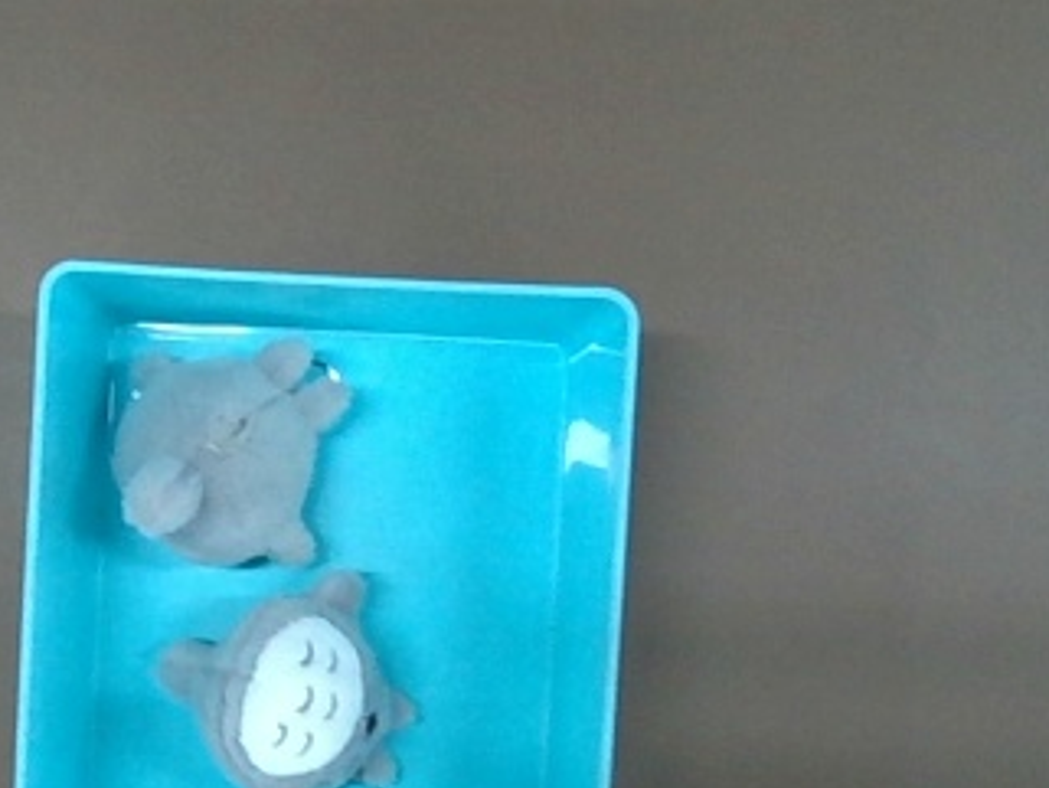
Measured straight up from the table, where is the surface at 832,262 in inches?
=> 0.0 inches
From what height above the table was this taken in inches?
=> 23.9 inches
